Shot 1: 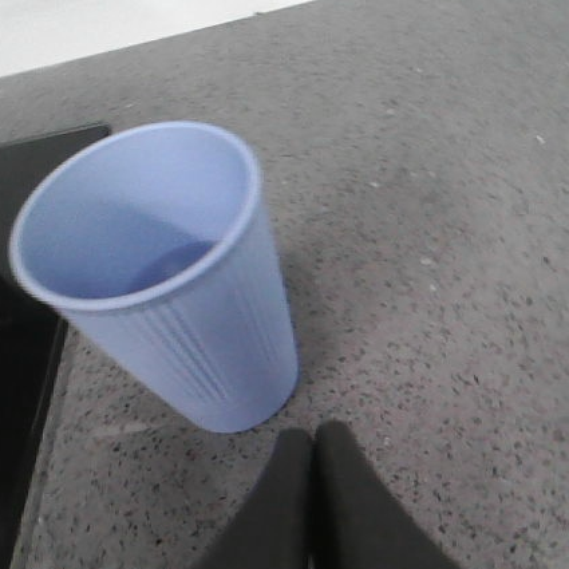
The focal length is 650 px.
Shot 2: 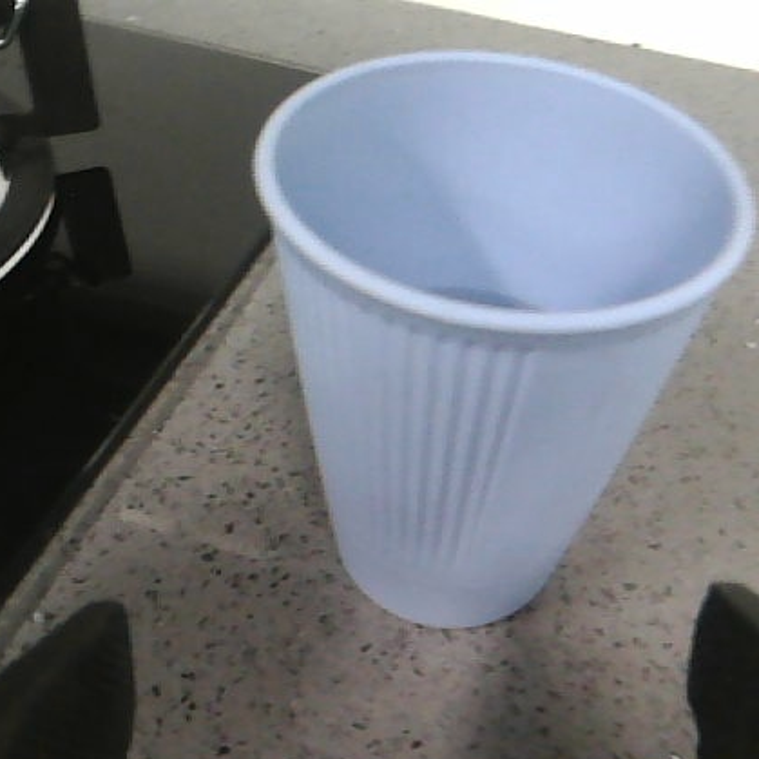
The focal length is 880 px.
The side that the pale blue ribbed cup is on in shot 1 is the left.
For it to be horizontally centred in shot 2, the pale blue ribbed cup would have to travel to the left.
